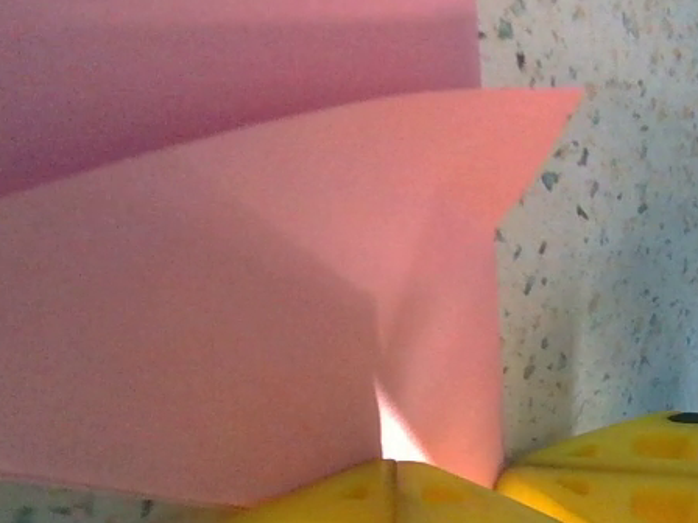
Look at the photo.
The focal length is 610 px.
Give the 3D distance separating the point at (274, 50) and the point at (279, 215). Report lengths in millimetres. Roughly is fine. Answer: roughly 18 mm
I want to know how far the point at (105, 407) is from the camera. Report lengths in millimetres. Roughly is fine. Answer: 64 mm.
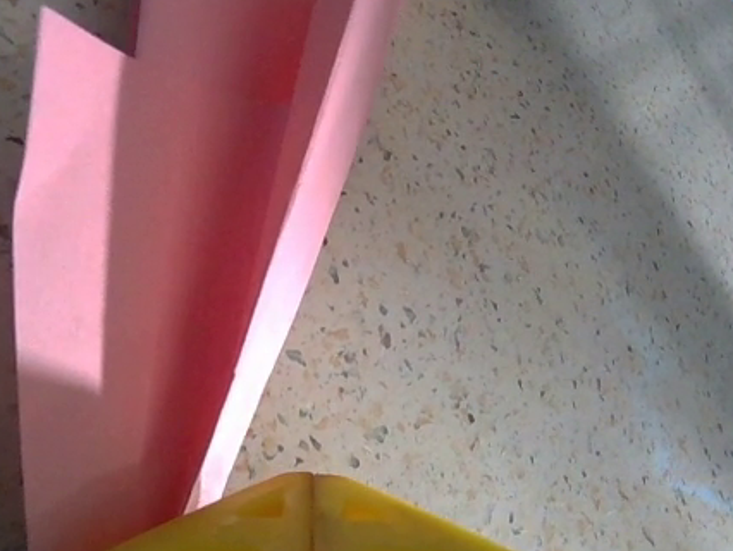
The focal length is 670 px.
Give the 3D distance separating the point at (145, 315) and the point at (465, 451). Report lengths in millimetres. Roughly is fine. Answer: roughly 76 mm
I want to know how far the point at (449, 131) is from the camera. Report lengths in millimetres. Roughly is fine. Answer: 171 mm.
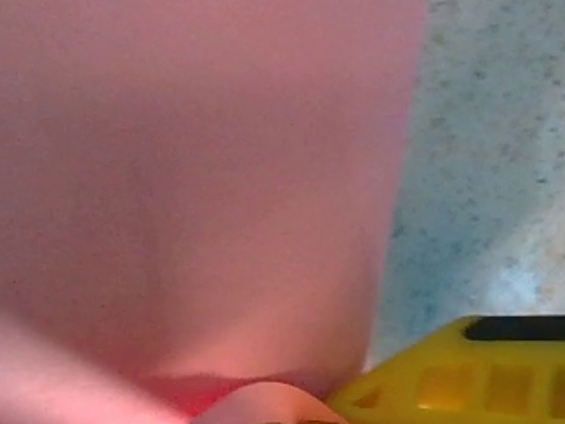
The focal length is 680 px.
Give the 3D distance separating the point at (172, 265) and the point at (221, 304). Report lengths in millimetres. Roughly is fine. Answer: roughly 14 mm
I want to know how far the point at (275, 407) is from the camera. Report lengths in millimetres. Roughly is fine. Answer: 120 mm.
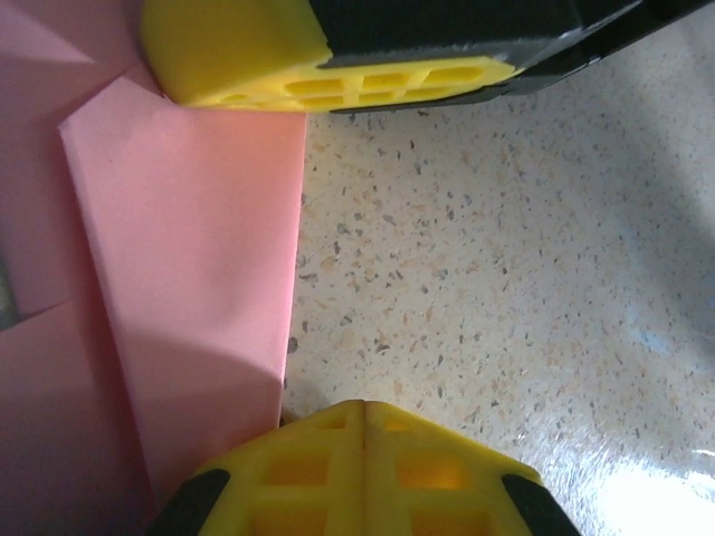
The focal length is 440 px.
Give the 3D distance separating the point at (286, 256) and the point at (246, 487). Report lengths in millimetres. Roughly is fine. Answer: roughly 48 mm
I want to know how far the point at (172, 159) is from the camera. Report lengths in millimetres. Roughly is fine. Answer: 80 mm.
